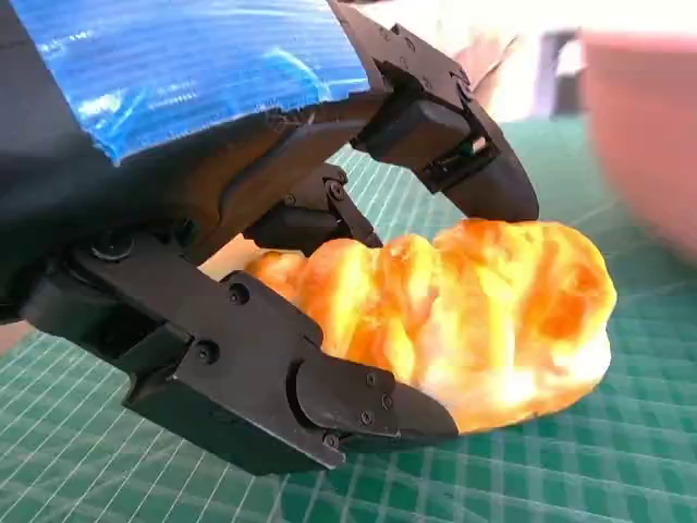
Tell me how far into the scene the surface at 415,191 sits, measured from the camera. I need it in cm.
Answer:
29.3
Based on this photo, what's the distance between the surface at 392,505 and the surface at 415,191 in cm?
Answer:
21.3
Straight-line distance, the surface at 677,298 to the surface at 35,427 in cm?
Answer:
25.4
Let me know the depth of the surface at 691,233. I need it in cm.
Answer:
15.1
